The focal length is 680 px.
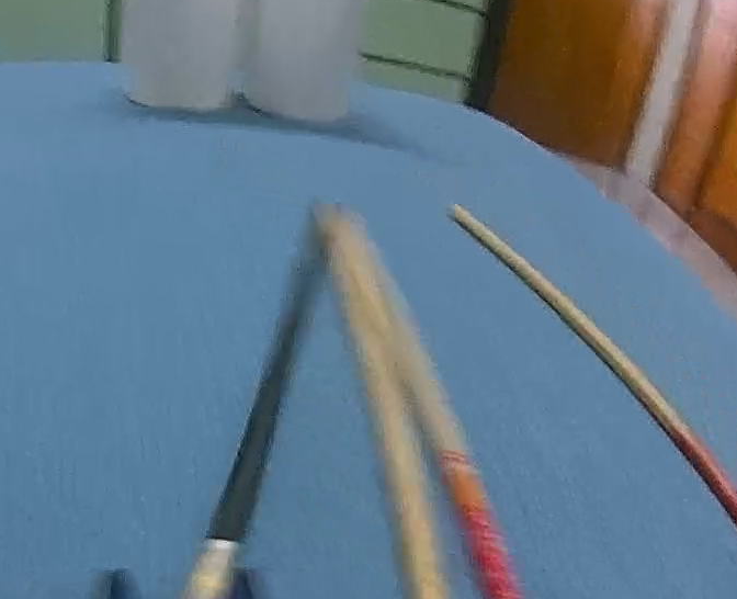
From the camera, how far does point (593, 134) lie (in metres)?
2.888

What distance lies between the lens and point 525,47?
8.681ft

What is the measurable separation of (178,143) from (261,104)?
95 mm

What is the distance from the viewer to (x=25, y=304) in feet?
0.636

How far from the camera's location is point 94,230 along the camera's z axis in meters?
0.245

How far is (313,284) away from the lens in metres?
0.244

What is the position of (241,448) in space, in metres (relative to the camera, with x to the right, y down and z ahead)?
(-0.031, 0.037, 0.163)

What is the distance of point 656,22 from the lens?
2.631 m

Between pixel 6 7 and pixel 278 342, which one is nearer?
pixel 278 342

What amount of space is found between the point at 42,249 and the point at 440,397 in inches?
5.83

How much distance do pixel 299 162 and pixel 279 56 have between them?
98mm

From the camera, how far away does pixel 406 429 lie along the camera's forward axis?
0.185m

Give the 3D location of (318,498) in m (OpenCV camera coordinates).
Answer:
(-0.011, 0.047, 0.156)

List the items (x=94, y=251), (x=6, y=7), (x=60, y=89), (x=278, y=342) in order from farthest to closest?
(x=6, y=7) → (x=60, y=89) → (x=94, y=251) → (x=278, y=342)

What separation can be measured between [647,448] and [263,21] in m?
0.320

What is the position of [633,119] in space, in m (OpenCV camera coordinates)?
(1.243, -0.849, 2.863)

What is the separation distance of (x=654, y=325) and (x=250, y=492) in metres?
0.227

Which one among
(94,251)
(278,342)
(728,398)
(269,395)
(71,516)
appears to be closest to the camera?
(71,516)

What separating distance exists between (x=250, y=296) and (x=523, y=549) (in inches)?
4.78

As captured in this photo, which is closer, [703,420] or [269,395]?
[269,395]

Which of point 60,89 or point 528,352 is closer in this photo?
point 528,352

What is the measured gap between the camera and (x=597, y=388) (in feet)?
0.780

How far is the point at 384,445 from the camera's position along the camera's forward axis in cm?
17.8
